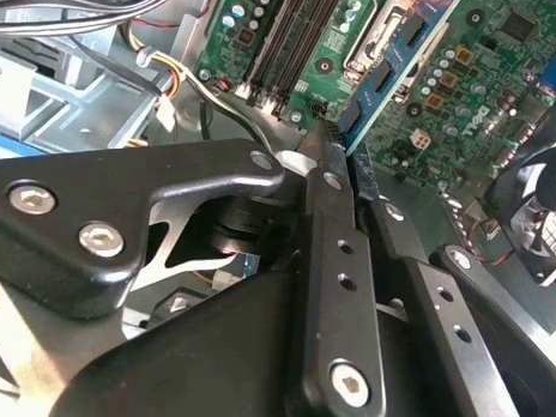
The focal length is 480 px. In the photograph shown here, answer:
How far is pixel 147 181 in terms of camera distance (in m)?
0.093

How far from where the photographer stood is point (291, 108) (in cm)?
34.8

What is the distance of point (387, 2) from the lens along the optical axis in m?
0.299

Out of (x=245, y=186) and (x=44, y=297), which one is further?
(x=245, y=186)

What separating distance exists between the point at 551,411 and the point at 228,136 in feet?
1.019

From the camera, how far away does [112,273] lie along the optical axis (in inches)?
2.84

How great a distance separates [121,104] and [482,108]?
251 millimetres

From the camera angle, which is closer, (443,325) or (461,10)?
(443,325)

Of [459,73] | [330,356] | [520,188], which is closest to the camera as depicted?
[330,356]

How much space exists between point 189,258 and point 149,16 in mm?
270

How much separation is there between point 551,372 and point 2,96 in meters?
0.210

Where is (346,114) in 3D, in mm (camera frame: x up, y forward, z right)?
(33, 167, 25)

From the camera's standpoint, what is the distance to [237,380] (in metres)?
0.069

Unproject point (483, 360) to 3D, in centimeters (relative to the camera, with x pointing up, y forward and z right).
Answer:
(-2.6, 8.1, 3.5)

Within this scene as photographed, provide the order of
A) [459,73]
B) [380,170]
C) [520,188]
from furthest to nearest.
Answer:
[380,170] → [459,73] → [520,188]

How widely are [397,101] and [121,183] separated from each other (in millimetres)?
282

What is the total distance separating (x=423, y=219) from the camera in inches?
14.14

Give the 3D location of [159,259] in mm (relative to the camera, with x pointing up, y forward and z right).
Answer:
(-10, 99, -24)

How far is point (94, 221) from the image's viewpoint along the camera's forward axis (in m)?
0.079

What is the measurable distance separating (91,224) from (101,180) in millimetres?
13

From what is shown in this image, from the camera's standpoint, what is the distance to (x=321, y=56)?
32.5 centimetres

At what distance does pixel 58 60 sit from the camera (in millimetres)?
338
